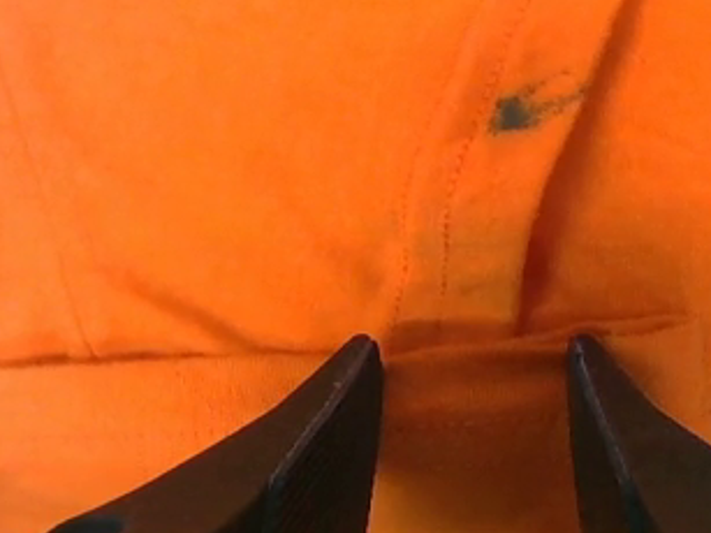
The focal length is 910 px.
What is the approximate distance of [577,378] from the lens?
12.5cm

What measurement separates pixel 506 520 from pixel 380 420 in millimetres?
27

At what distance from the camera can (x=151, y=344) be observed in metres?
0.177

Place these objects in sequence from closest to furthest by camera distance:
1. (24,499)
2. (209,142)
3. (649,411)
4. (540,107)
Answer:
(649,411), (540,107), (209,142), (24,499)

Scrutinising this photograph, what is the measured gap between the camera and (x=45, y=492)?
0.192 m

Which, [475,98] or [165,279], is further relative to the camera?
[165,279]

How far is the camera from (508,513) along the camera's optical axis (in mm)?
154

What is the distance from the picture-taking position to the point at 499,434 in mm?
151

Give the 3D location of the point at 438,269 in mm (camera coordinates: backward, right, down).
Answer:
(-146, 14, 1)

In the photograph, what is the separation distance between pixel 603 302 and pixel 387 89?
0.050 meters

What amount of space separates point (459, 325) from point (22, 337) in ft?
0.296

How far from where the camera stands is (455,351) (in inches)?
5.84

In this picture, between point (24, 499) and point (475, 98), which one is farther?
point (24, 499)

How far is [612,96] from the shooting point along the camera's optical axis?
0.451ft

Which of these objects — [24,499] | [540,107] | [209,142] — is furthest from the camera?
[24,499]

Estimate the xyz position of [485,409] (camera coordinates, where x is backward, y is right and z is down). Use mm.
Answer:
(-150, 21, 23)

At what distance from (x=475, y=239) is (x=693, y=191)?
35mm

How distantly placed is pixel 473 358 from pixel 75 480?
3.43 inches

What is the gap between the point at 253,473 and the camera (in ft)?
0.304

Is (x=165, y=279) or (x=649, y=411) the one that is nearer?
(x=649, y=411)

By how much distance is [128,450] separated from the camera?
182 millimetres

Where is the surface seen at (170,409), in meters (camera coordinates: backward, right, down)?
(-0.177, -0.034, 0.026)

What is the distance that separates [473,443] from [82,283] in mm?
80
